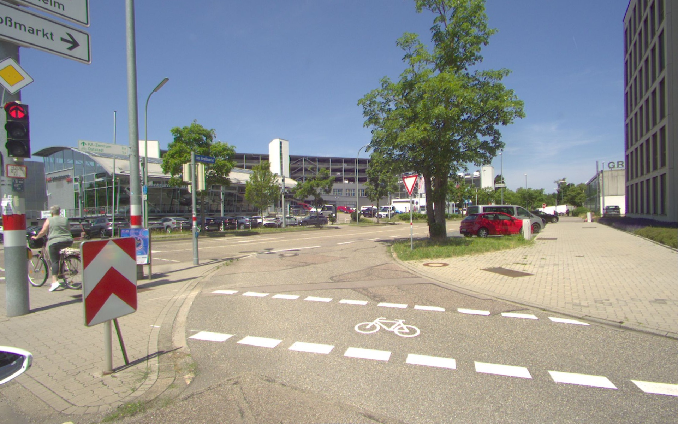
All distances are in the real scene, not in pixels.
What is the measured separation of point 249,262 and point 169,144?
18.1m

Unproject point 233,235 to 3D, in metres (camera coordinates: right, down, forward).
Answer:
(-8.04, 1.26, 26.24)

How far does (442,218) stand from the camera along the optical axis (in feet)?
51.1

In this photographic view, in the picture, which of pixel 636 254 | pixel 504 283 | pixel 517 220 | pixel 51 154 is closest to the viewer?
pixel 504 283

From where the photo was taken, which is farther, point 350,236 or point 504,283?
point 350,236

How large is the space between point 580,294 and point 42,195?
7861cm

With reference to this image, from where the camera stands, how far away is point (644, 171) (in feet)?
112

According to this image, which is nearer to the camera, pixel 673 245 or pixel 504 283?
pixel 504 283

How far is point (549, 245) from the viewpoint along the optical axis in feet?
48.5

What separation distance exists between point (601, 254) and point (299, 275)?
9.91 meters

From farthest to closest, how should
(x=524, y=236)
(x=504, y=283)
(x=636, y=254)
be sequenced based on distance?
(x=524, y=236)
(x=636, y=254)
(x=504, y=283)

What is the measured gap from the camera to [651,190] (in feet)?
98.7

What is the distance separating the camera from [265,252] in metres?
14.7

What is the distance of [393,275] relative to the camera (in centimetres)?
917

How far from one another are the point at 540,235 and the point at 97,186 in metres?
49.1

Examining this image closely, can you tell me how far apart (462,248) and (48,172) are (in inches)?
2457

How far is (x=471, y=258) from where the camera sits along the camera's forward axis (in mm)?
11499

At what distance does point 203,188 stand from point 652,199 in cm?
3667

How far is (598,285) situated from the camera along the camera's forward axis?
730 centimetres

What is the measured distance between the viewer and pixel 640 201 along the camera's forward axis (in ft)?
113

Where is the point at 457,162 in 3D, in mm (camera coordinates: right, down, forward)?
(4564, -2064, 13369)

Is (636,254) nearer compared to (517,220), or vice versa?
(636,254)

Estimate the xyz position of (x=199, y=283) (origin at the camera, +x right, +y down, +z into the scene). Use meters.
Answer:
(-3.31, 1.48, 8.21)
